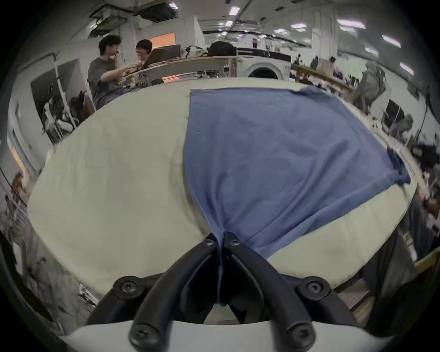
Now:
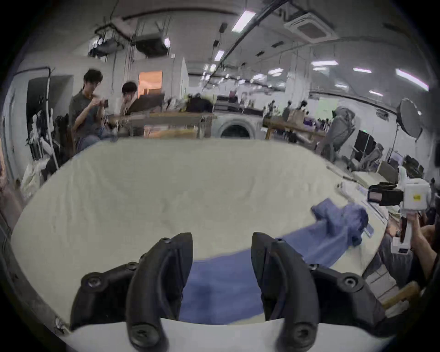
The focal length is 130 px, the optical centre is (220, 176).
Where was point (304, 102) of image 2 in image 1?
[333, 58]
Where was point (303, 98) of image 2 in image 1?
[332, 54]
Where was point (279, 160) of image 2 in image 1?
hidden
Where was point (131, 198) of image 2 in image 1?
[158, 111]
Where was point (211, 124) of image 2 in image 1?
[236, 68]
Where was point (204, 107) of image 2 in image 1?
[227, 52]
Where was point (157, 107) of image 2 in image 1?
[175, 58]
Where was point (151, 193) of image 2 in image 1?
[180, 104]
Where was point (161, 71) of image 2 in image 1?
[173, 32]
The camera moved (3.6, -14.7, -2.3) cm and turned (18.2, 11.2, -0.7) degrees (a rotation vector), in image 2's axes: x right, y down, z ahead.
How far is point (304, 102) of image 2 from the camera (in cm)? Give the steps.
In image 1: (333, 58)
Lens distortion: too large to triangulate
Depth by eye ≈ 328.2 cm
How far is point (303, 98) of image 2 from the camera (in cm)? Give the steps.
In image 1: (332, 54)
Lens distortion: too large to triangulate
Depth by eye ≈ 491.8 cm
